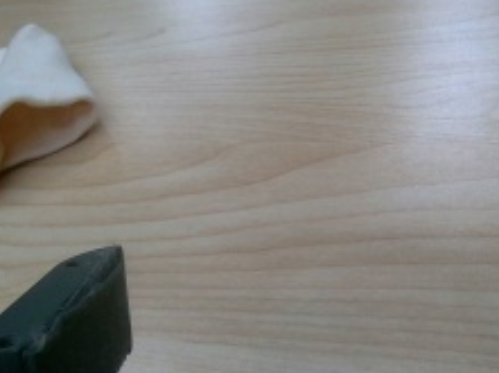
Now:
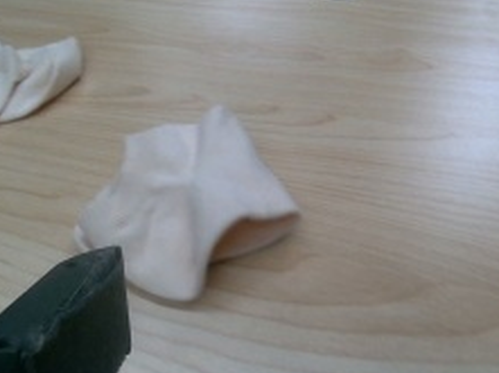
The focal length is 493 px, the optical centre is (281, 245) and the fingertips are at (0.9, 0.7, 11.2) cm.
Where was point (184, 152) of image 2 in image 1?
out of view
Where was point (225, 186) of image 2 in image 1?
[12, 83]
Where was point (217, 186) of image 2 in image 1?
[4, 84]
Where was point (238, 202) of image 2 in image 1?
[19, 92]
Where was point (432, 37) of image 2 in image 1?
out of view
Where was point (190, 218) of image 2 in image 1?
out of view
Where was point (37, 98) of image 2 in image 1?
out of view
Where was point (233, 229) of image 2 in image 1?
[8, 115]
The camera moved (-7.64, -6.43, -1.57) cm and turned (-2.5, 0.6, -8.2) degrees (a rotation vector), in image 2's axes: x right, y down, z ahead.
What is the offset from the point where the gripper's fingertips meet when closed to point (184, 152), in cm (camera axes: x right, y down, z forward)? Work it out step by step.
Match in image 1: out of view, so can't triangulate
Estimated depth ≈ 23.2 cm
Right of the camera = (x - centre x) × depth / focal length = (184 - 281) × 23.2 / 493 = -4.6 cm
Down from the camera = (y - centre y) × depth / focal length = (152 - 245) × 23.2 / 493 = -4.4 cm
From the fingertips = (right, down, depth) - fingertips = (-4.6, -4.4, 23.2) - (0.9, 0.7, 11.2) = (-5.5, -5.1, 12.0) cm
If I closed now, would that point be between the fingertips? no
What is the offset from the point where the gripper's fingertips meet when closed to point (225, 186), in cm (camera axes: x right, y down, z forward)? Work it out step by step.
Match in image 1: (12, 83)
Lens distortion: small
With the camera's turn undone = (12, 83) rotated by (2.5, -0.6, 8.2) degrees = (29, 20)
Shift in x = 29 - 225 = -196 px
Pixels from centre = 29 - 281 = -252 px
Depth = (focal length × move right - pixels from centre × move ahead) / shift = (493 × (-7.64) - (-252) × (-1.57)) / (-196) = (-3766.52 - 395.64) / (-196) = -4162.16 / (-196) = 21.2 cm
Right of the camera = (x - centre x) × depth / focal length = (225 - 281) × 21.2 / 493 = -2.4 cm
Down from the camera = (y - centre y) × depth / focal length = (186 - 245) × 21.2 / 493 = -2.5 cm
From the fingertips = (right, down, depth) - fingertips = (-2.4, -2.5, 21.2) - (0.9, 0.7, 11.2) = (-3.3, -3.2, 10.0) cm
If I closed now, would that point be between the fingertips? no
